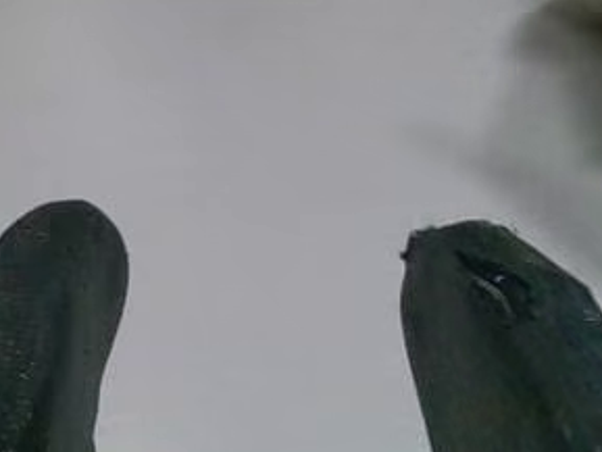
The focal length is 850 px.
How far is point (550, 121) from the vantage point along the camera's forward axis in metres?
0.410

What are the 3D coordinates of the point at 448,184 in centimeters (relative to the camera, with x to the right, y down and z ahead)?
(6.3, -1.9, 37.6)

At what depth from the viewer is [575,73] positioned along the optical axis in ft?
1.451

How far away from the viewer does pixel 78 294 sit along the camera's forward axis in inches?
3.15

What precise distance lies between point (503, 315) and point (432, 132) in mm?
336

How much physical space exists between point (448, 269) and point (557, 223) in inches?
10.78

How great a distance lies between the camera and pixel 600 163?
38.3 cm

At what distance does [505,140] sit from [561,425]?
344 millimetres

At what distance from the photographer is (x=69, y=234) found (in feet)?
0.296

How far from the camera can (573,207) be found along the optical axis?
35.9 cm

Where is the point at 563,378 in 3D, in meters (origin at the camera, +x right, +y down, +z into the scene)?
(0.021, 0.012, 0.071)

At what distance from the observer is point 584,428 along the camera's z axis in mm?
67

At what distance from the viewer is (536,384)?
0.072 m

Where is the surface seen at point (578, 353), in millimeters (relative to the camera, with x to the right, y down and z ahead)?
(22, 10, 73)

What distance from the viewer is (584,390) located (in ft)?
0.229
